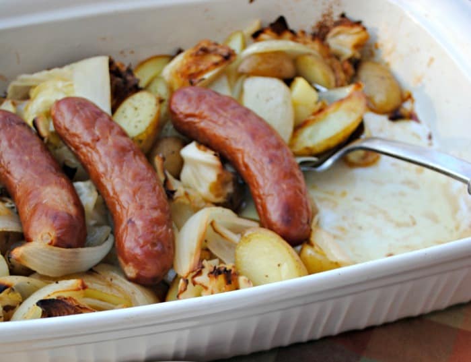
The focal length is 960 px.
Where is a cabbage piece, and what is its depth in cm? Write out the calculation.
Location: (74, 73)
Opposite edges: (9, 84), (109, 80)
Apparent size = √((109 - 9)² + (84 - 80)²) = 100 px
Actual size ≈ 6.7 cm
Distance from the camera = focal length × actual size / apparent size = 960 × 6.7 / 100 = 64.3 cm
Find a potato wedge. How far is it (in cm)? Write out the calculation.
Location: (329, 126)
Opposite edges: (293, 151), (365, 100)
Apparent size = √((365 - 293)² + (151 - 100)²) = 88 px
Actual size ≈ 6.0 cm
Distance from the camera = focal length × actual size / apparent size = 960 × 6.0 / 88 = 65.5 cm
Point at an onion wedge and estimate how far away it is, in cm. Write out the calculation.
Location: (62, 256)
Opposite edges: (14, 260), (110, 249)
Apparent size = √((110 - 14)² + (260 - 249)²) = 97 px
Actual size ≈ 5.3 cm
Distance from the camera = focal length × actual size / apparent size = 960 × 5.3 / 97 = 52.5 cm
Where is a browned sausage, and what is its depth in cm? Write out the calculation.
Location: (121, 187)
Opposite edges: (73, 97), (164, 275)
Apparent size = √((164 - 73)² + (275 - 97)²) = 200 px
Actual size ≈ 11.5 cm
Distance from the camera = focal length × actual size / apparent size = 960 × 11.5 / 200 = 55.2 cm
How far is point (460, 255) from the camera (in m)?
0.526
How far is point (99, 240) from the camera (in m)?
0.566
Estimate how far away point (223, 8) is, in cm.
69.8
